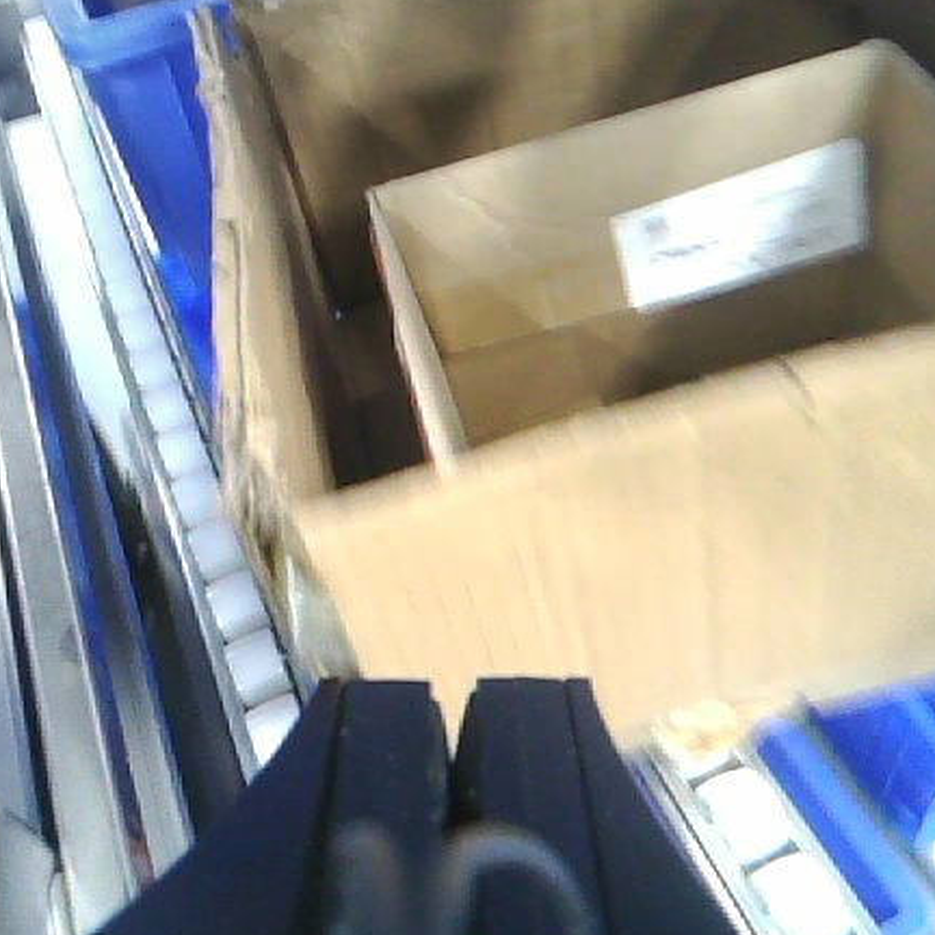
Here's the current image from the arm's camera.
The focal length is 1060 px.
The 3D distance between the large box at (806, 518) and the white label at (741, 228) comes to 19.2 centimeters.
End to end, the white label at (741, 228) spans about 9.8 centimeters.
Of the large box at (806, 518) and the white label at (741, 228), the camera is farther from the white label.
